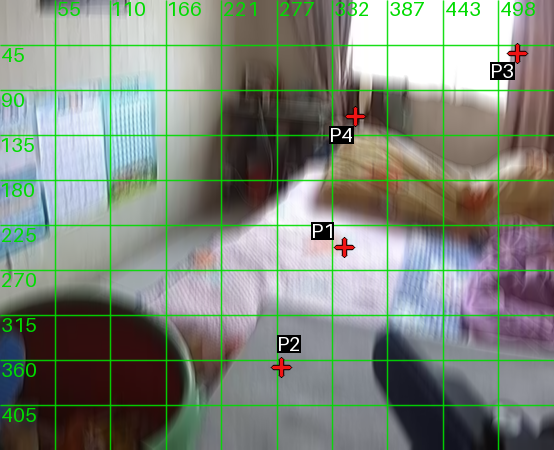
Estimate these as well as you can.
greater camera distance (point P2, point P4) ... Point P4
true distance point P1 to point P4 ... 1.68 m
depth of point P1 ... 1.48 m
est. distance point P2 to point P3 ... 2.75 m
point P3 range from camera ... 2.32 m
